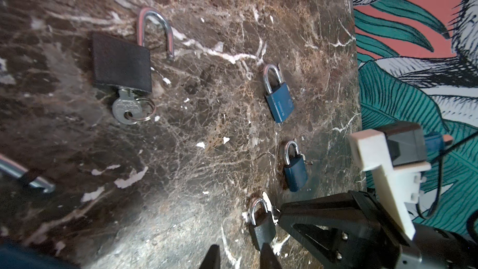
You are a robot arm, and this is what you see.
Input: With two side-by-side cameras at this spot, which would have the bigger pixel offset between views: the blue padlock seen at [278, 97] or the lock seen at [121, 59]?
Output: the lock
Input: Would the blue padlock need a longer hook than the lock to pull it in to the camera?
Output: yes
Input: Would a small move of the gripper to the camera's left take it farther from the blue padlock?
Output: yes
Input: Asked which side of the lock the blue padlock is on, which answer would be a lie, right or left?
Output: left
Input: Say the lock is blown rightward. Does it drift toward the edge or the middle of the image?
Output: the middle
